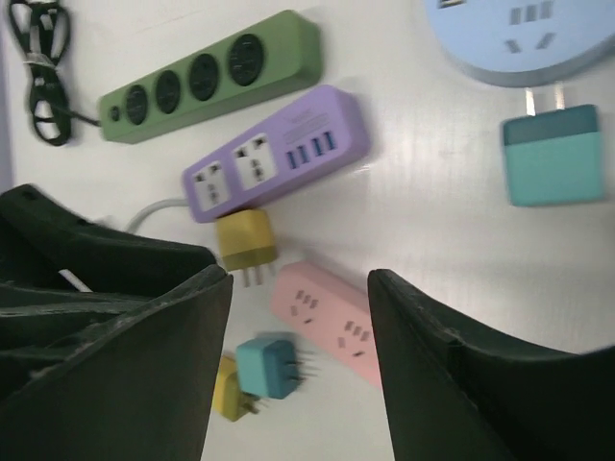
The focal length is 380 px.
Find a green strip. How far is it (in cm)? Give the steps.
Pixel: (212, 78)
Edges: (200, 50), (221, 114)
Apparent size = √((221 - 200)² + (114 - 50)²) = 67 px
Real size ≈ 5.2 cm
Distance = focal length · real size / apparent size = 380 · 5.2 / 67 = 29.5 cm
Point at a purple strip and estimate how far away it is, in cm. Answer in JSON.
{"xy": [280, 155], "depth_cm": 26.6}
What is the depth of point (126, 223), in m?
0.423
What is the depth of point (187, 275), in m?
0.200
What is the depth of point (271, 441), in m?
0.335
